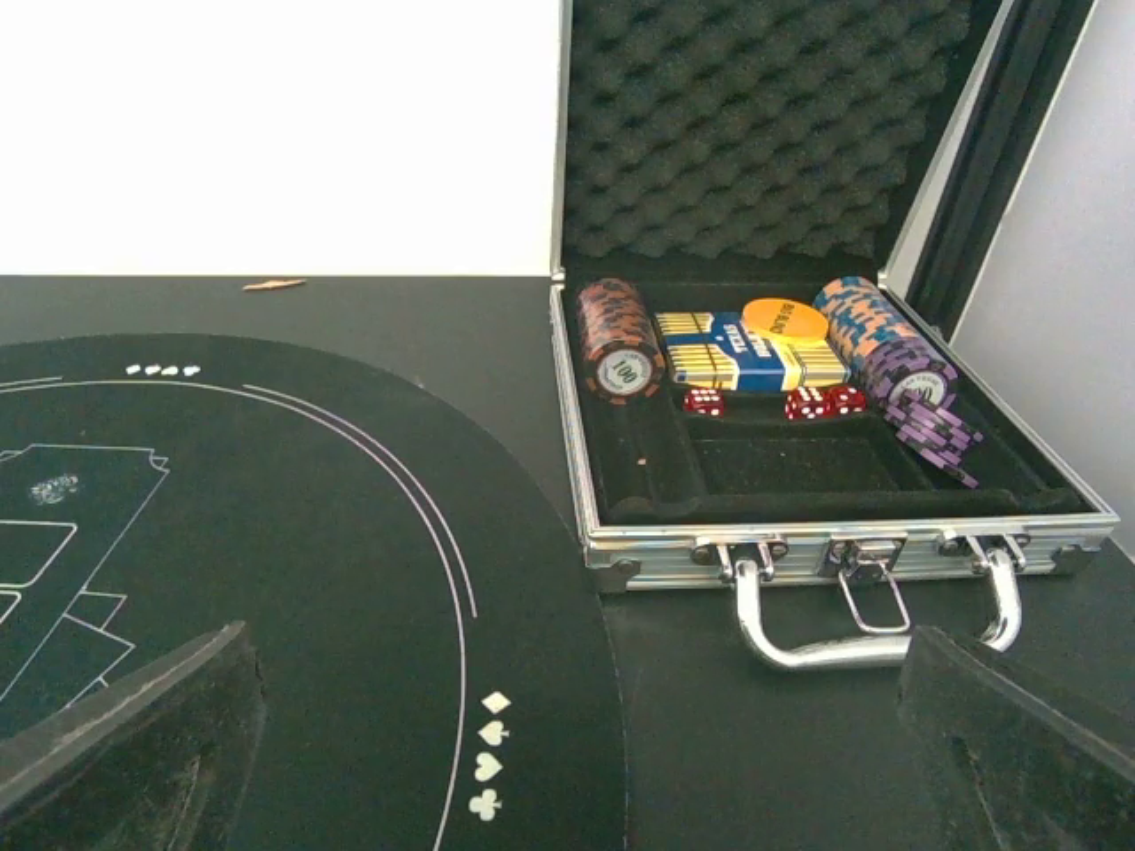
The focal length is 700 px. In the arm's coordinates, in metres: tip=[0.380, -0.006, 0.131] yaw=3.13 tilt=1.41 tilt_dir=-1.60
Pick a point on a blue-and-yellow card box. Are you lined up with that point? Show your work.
Blue-and-yellow card box: pixel (747, 351)
Going straight down, the gripper lands: below the image
Offset right in the image ≈ 0.095 m
Offset up in the image ≈ 0.260 m
Image right, in the arm's axes = (cos(yaw), sin(yaw)) = (cos(3.13), sin(3.13)) = (-1.000, 0.012)
Image up, in the arm's axes = (-sin(yaw), cos(yaw)) = (-0.012, -1.000)
Move = offset right * image right + offset up * image up = 0.095 * (-1.000, 0.012) + 0.260 * (-0.012, -1.000) = (-0.098, -0.259) m
Goal = tip + move = (0.380, -0.006) + (-0.098, -0.259) = (0.282, -0.265) m
Length of the move = sqrt((-0.098)^2 + (-0.259)^2) = 0.277 m
Lined up (within 0.02 m)? 0.277 >= 0.02, so no
